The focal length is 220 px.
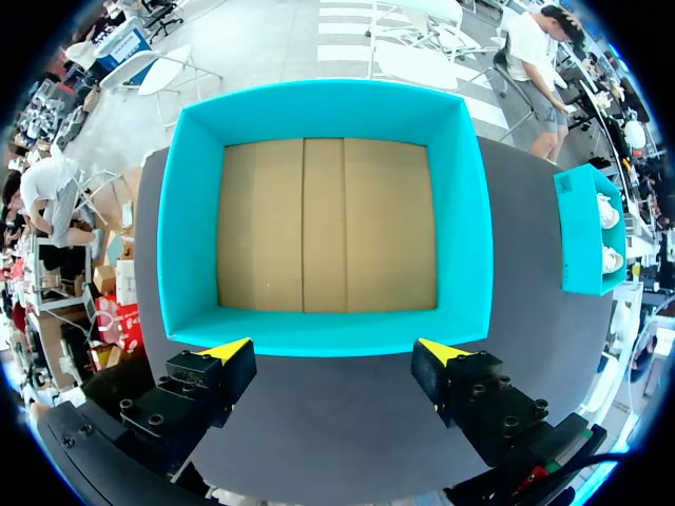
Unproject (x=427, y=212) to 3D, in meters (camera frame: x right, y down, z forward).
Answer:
(0.148, -0.074, 0.334)

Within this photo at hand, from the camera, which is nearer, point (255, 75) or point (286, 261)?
point (286, 261)

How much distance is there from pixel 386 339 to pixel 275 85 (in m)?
0.32

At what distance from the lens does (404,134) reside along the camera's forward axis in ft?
1.01

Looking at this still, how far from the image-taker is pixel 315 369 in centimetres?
33.8

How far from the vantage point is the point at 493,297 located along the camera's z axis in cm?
34.1

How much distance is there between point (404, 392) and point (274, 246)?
34.2 cm

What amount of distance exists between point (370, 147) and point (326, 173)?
0.09 metres

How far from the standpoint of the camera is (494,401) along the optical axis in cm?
4.5

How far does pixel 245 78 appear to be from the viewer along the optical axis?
0.71 metres

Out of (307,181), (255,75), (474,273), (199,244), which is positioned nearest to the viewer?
(474,273)

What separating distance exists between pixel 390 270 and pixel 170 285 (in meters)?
0.31

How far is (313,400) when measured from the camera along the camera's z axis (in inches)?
13.30

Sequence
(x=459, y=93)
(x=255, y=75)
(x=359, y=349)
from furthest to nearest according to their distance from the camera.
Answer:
(x=459, y=93), (x=255, y=75), (x=359, y=349)

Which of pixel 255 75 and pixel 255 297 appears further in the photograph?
pixel 255 75

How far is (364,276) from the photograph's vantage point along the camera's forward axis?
33.3cm

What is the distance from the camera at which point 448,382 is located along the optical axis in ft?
0.22

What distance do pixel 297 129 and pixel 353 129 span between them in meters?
0.09

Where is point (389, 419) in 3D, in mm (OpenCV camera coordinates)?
(104, 310, 339)

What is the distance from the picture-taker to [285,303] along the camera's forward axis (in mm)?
331

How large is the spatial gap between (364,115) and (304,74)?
2.393 ft

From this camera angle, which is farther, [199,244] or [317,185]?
[317,185]

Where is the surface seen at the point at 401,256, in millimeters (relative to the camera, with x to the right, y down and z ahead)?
(101, -2, 334)
